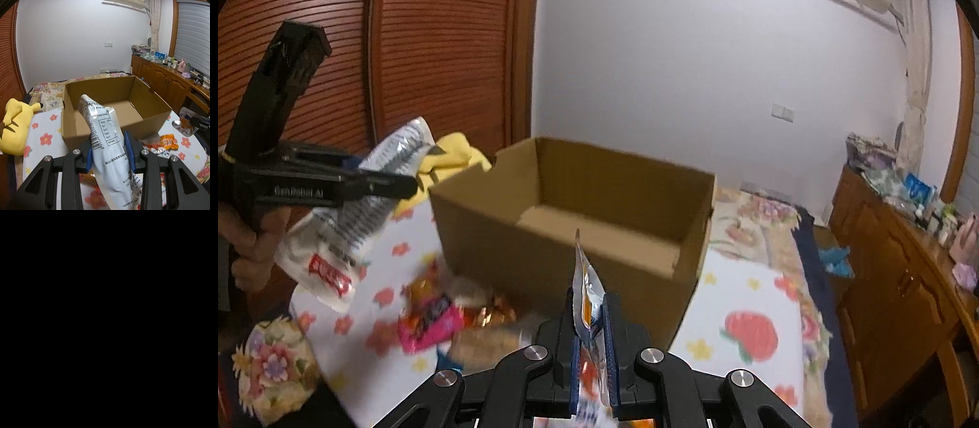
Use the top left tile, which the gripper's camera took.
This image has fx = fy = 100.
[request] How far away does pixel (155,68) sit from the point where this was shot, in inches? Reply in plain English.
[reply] The range from the camera to pixel (155,68) is 58.7 in.
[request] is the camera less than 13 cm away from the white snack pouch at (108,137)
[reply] yes
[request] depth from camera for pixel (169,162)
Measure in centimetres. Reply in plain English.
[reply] The estimated depth of pixel (169,162) from the camera is 5.7 cm.
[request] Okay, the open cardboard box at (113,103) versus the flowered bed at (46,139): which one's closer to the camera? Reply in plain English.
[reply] Between the flowered bed at (46,139) and the open cardboard box at (113,103), the nearer to the camera turns out to be the flowered bed.
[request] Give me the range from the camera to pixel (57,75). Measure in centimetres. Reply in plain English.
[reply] From the lens, pixel (57,75) is about 187.0 cm away.
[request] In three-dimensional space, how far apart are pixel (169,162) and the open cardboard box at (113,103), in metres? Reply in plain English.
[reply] The open cardboard box at (113,103) lies at a distance from pixel (169,162) of about 0.403 m.
